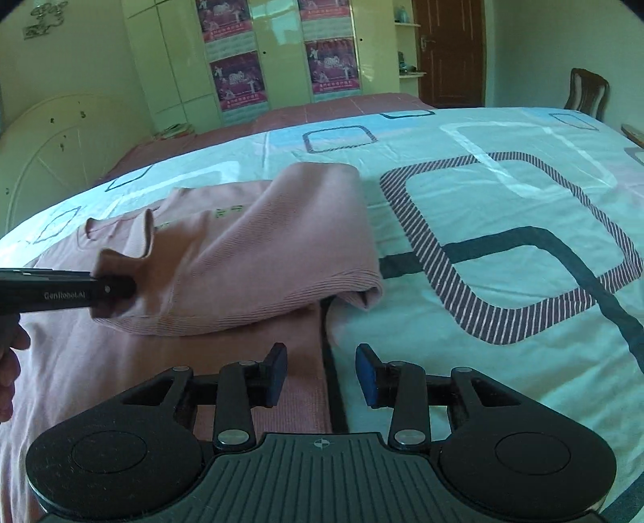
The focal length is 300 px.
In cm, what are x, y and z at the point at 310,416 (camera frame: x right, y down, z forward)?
(-0.6, 7.1, 14.3)

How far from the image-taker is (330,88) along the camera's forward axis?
2081 millimetres

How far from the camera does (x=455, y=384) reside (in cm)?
7.9

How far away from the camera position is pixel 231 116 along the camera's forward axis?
214.9 cm

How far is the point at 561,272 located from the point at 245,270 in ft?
0.788

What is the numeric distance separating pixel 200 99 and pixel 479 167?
2451 mm

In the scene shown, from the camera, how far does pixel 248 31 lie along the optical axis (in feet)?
5.473

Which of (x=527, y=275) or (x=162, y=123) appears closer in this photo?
(x=527, y=275)

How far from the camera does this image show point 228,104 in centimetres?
207.3

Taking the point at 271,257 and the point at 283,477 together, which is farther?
the point at 271,257

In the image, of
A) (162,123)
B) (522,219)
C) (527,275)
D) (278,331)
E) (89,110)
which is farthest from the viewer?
(162,123)

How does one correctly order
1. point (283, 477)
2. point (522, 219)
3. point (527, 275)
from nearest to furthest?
point (283, 477) → point (527, 275) → point (522, 219)

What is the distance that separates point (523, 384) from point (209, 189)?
380mm

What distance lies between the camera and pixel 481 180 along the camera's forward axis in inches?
11.70

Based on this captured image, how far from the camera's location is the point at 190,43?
163.8 centimetres

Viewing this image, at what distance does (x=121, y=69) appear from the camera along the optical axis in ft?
4.744

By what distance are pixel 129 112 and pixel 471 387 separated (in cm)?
249.3

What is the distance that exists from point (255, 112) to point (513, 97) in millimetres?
2509

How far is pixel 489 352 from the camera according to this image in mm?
156

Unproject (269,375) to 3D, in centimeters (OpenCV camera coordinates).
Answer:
(-1.7, 3.2, 9.3)

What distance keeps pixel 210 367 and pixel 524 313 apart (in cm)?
20.5

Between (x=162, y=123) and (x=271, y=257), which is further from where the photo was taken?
(x=162, y=123)

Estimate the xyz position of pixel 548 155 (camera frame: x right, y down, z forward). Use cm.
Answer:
(34.0, -18.6, 33.0)
